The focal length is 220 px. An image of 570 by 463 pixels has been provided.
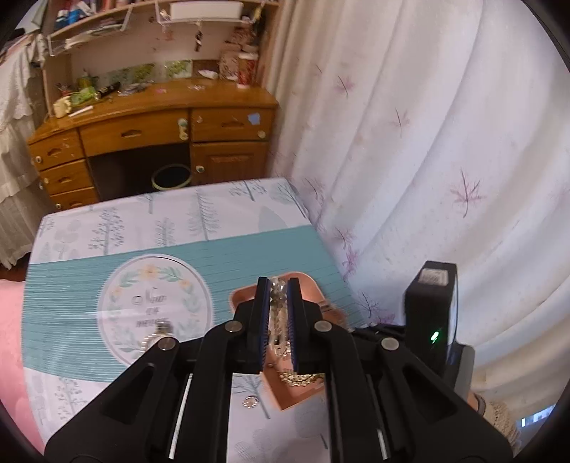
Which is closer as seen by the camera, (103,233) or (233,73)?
(103,233)

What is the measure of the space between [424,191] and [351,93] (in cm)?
31.2

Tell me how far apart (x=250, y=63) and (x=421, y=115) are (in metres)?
0.831

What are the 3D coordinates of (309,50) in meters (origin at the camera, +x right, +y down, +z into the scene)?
(0.098, -0.574, 0.548)

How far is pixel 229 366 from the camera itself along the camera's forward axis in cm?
5.9

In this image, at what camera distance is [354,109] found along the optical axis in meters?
0.454

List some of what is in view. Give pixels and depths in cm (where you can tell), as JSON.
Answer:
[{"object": "pink tray", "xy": [239, 297]}, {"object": "white curtain", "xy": [445, 178], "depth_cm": 26.5}, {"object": "pale bead necklace", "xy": [277, 310]}, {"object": "small ring", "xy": [250, 401]}, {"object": "wooden desk", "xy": [143, 132], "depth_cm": 68.7}]

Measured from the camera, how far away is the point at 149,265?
0.329 meters

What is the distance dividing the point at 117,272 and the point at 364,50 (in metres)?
0.696

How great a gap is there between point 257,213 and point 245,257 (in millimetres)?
113

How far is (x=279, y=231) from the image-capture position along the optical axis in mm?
441

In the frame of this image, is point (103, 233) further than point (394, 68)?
Yes

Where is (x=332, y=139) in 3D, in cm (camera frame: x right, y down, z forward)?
(14.7, -23.6, 57.0)

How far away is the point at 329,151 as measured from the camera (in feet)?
1.954

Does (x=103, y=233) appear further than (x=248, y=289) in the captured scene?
Yes

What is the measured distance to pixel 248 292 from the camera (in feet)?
1.015

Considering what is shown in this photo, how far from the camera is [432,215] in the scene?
30.1cm

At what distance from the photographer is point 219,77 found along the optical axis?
0.986 metres
